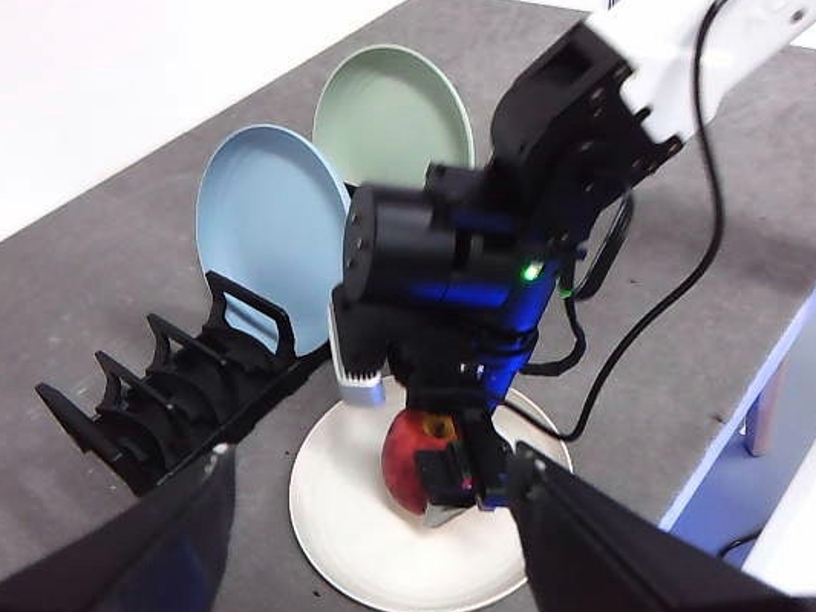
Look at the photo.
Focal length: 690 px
the plate located at [346, 524] alignment move from the gripper's centerline ... 19 mm to the left and 238 mm down
the plate located at [346, 524] forward offset from the jaw tips along the tool axis ... 307 mm
the apple located at [406, 456] horizontal offset from tool tip ... 22 mm to the right
